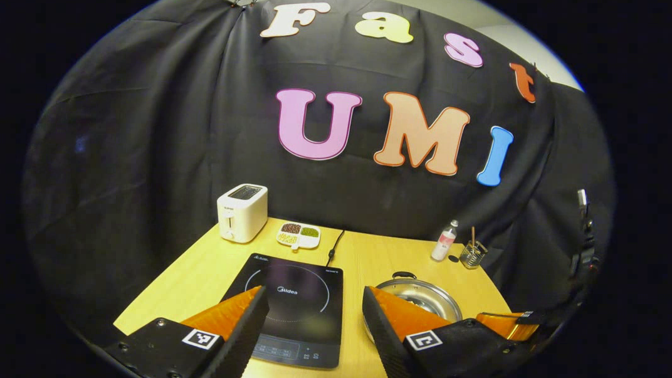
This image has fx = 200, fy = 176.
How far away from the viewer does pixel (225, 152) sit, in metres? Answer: 0.686 m.
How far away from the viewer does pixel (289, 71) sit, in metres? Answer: 0.609 m.
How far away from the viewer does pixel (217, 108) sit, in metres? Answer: 0.636 m.
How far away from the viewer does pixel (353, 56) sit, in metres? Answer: 0.590 m.
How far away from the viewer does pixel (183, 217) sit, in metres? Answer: 0.660 m.
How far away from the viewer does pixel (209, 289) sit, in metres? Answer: 0.349 m.
